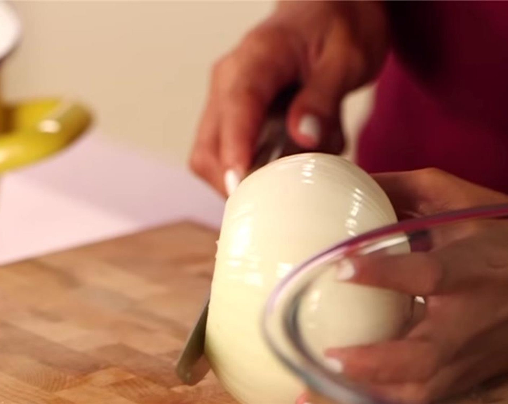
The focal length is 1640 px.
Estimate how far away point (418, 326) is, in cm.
58.7
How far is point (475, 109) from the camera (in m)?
0.89
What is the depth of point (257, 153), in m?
0.79
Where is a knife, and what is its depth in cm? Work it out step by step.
Position in the image: (263, 155)
Edges: (184, 383), (291, 86)
Apparent span = sqrt((291 - 184)**2 + (383 - 86)**2) = 316 px
Actual span ~ 15.1 cm
Depth = focal length * actual span / apparent span = 1640 * 15.1 / 316 = 78.4 cm
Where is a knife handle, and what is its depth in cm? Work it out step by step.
Position in the image: (276, 131)
Edges: (255, 170), (290, 85)
Apparent span = sqrt((290 - 255)**2 + (170 - 85)**2) = 92 px
Actual span ~ 4.5 cm
Depth = focal length * actual span / apparent span = 1640 * 4.5 / 92 = 80.2 cm
